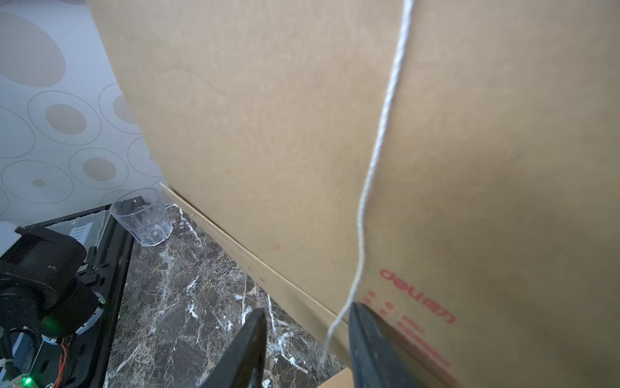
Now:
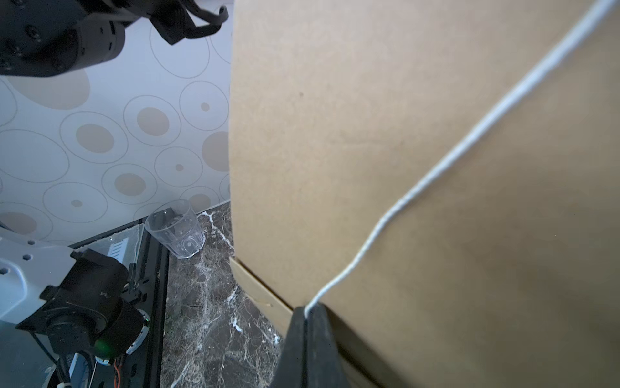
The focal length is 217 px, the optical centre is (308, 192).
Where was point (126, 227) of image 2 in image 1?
[91, 212]
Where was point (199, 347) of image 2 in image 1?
[152, 331]
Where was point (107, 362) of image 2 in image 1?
[54, 341]
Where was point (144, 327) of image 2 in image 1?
[98, 309]
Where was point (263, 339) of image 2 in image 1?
[217, 326]
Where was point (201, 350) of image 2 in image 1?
[154, 333]
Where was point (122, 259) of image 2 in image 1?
[83, 242]
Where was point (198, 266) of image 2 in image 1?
[161, 254]
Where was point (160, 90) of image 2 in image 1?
hidden
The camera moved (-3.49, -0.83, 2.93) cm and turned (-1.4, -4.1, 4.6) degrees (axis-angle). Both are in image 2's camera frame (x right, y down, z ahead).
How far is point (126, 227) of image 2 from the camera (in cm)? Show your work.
Match in image 1: (91, 212)
Lens distortion: small
Corrected for the turn = (91, 212) rotated by (1.4, 4.1, -4.6) degrees = (122, 221)
Shift in y = 221 - 227 = -6 px, too small to triangulate
Depth ≈ 54.5 cm
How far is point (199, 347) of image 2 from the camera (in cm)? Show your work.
Match in image 1: (152, 331)
Lens distortion: small, but non-square pixels can throw off triangulation
Depth ≈ 32.0 cm
